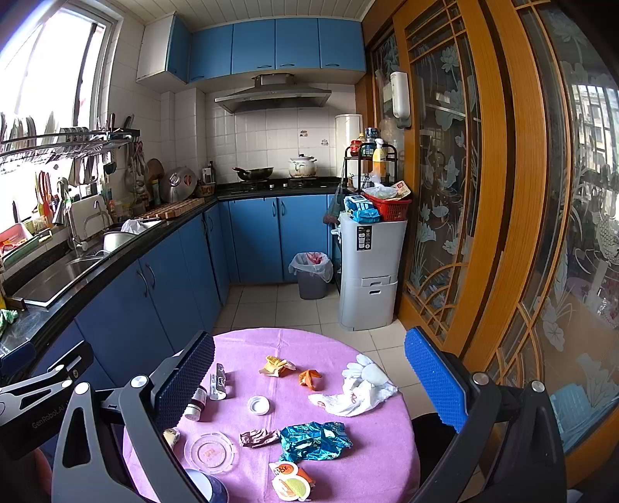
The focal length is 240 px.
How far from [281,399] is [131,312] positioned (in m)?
0.562

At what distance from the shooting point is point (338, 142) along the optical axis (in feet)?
6.326

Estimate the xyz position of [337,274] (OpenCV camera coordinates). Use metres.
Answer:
(0.217, 0.094, 1.777)

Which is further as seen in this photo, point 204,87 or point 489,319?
point 204,87

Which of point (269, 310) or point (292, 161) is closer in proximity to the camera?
point (269, 310)

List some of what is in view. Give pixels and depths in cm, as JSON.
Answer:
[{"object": "white liner", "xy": [301, 265], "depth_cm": 162.3}, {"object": "crumpled brown wrapper", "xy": [258, 438], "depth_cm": 29.2}, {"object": "white cap", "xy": [258, 404], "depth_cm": 36.8}, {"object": "teal foil wrapper", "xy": [313, 441], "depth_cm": 28.1}, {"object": "purple cloth", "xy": [240, 348], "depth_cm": 50.9}]

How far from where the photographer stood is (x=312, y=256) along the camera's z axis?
1.777 meters

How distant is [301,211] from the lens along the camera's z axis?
1.691m

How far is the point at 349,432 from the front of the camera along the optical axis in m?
0.312

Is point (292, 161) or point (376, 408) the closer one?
point (376, 408)

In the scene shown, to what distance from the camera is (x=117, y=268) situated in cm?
53.8

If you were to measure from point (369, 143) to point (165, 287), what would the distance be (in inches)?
48.91

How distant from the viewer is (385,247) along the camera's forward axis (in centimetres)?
119.0

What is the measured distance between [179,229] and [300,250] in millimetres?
984

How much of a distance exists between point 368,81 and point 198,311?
2081 millimetres

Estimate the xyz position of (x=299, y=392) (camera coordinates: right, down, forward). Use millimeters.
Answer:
(-18, 244, 398)

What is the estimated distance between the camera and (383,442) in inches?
11.22

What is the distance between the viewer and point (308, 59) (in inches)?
52.20
